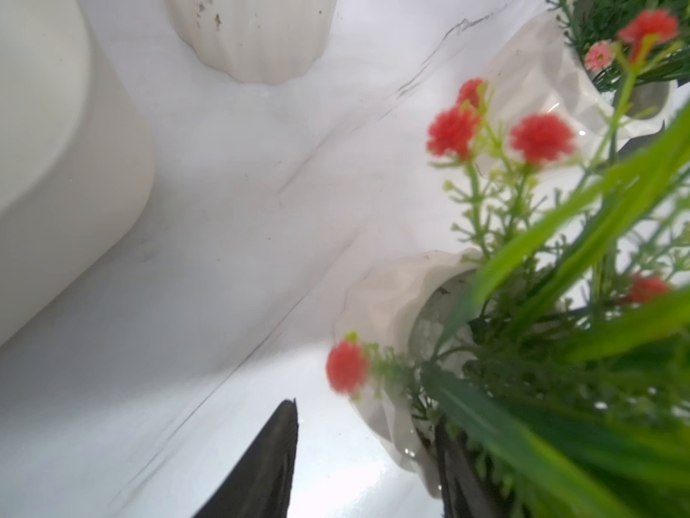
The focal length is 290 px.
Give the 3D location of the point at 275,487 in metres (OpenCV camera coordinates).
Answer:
(-0.016, 0.051, 0.072)

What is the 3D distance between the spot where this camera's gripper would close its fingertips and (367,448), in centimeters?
8.4

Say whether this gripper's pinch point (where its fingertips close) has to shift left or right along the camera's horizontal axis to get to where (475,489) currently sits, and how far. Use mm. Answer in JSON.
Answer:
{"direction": "right", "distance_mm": 20}

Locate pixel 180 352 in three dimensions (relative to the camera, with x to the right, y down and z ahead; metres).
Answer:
(-0.079, 0.042, 0.148)

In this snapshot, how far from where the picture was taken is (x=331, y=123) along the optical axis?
0.179 meters

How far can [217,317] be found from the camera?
0.503 ft

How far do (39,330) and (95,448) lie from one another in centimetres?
5.4

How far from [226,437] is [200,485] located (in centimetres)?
2.1

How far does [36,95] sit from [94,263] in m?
0.083

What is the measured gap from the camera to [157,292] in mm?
149

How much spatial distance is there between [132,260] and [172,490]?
101 millimetres

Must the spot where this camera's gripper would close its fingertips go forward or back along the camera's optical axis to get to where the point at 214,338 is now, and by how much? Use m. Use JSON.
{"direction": "forward", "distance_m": 0.056}

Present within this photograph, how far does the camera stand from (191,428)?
146mm

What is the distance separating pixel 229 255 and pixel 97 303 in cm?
5.9

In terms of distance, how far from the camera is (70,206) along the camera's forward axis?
0.095 m

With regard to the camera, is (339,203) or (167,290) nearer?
(167,290)

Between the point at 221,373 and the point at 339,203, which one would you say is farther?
the point at 339,203

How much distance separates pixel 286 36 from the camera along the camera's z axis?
145 mm

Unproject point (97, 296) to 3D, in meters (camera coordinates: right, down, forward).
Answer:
(-0.113, 0.016, 0.143)

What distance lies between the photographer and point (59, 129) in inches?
3.21

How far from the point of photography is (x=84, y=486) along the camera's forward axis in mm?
135

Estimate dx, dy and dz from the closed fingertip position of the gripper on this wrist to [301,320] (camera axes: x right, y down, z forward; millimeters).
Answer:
(-31, -17, 66)

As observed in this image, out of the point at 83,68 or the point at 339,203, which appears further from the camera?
the point at 339,203

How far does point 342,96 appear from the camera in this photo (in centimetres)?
18.3

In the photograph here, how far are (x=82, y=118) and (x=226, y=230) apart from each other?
0.079 metres
